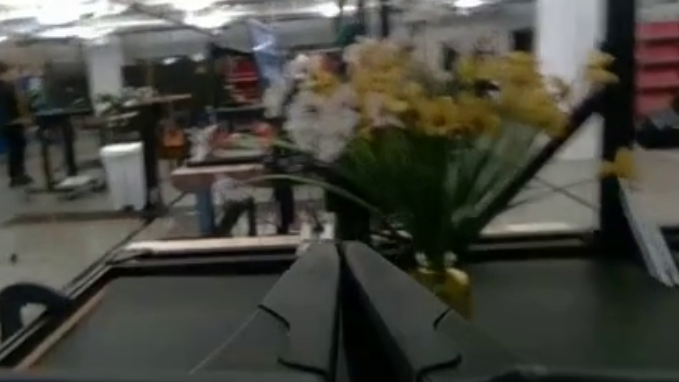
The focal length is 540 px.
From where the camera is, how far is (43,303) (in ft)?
2.10

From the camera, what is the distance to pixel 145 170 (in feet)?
15.44

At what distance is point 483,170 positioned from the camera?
1.561 feet

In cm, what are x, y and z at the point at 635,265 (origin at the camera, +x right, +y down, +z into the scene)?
(38.3, 9.7, 73.0)

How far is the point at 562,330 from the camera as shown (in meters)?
0.56

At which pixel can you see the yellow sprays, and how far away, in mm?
(488, 114), 457 mm

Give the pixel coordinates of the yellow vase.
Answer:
(442, 288)

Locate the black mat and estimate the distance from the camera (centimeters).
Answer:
(177, 320), 63.0 centimeters

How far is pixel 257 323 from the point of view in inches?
2.73

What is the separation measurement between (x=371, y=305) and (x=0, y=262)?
4426 mm

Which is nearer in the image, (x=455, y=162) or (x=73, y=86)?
(x=455, y=162)

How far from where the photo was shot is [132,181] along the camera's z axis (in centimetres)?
472.7

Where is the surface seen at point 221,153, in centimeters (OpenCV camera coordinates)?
(-48.2, -15.1, 214.2)

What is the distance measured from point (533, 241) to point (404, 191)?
407mm

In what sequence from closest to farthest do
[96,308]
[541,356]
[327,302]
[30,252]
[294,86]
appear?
[327,302]
[294,86]
[541,356]
[96,308]
[30,252]

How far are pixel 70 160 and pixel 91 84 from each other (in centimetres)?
79.9

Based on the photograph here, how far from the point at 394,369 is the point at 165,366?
1.694 ft

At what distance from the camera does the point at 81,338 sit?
1.950ft

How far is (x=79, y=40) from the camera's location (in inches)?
189.61

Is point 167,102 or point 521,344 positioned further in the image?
point 167,102
